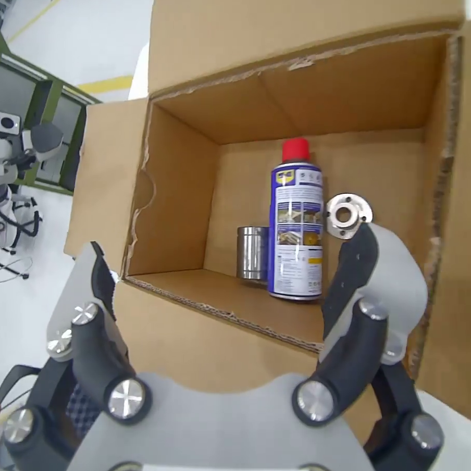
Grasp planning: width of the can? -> 6.3 cm.
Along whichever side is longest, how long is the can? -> 19.6 cm.
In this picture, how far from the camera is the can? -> 28.4 cm.
